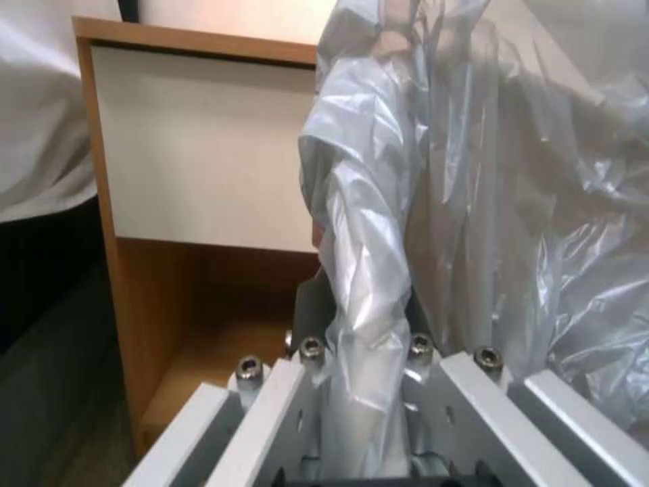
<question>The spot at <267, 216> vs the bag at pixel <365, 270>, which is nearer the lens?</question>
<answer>bag at pixel <365, 270></answer>
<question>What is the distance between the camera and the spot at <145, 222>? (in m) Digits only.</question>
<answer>0.362</answer>
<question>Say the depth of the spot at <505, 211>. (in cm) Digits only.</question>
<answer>16.9</answer>
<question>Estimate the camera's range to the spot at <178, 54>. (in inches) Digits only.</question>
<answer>12.2</answer>
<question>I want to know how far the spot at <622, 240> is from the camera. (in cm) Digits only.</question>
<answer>16.2</answer>
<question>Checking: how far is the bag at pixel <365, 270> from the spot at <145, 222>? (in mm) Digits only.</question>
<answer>336</answer>
